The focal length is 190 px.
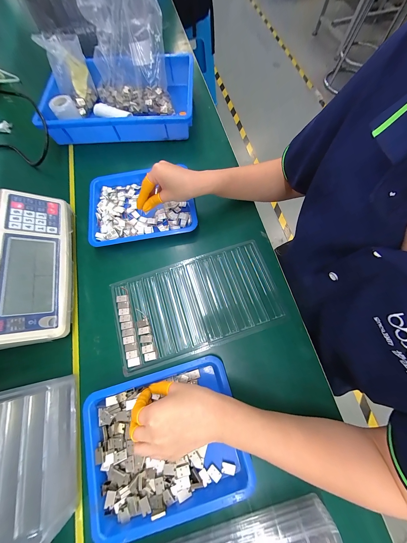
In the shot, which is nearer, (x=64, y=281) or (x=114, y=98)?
(x=64, y=281)

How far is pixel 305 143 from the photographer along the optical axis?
289 mm

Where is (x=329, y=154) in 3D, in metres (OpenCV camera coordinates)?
(0.151, -0.140, 0.231)

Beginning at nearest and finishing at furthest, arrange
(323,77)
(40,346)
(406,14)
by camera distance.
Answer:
(40,346) → (406,14) → (323,77)

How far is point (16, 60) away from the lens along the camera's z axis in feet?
2.045

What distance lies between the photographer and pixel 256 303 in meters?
0.353

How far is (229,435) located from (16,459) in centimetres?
30.8

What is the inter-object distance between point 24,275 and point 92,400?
231 mm

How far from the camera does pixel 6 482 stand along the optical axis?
255mm

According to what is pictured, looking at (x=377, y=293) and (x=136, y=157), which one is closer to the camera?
(x=377, y=293)

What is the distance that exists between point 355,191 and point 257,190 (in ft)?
0.648

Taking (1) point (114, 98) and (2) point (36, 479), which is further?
(1) point (114, 98)

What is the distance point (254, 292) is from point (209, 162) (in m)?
0.489

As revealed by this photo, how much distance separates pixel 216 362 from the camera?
0.298m

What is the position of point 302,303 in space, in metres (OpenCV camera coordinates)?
(0.157, 0.051, 0.303)

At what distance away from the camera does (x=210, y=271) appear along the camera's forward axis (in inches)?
14.77

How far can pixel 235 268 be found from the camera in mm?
376

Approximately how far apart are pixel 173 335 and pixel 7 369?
288 millimetres

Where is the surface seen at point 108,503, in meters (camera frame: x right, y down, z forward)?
(-0.126, 0.307, 0.255)

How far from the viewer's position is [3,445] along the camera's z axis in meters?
0.279

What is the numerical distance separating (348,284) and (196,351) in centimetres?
23.9

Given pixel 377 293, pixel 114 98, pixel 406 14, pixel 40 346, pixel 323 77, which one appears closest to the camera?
pixel 377 293

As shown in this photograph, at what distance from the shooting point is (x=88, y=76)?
19.06 inches
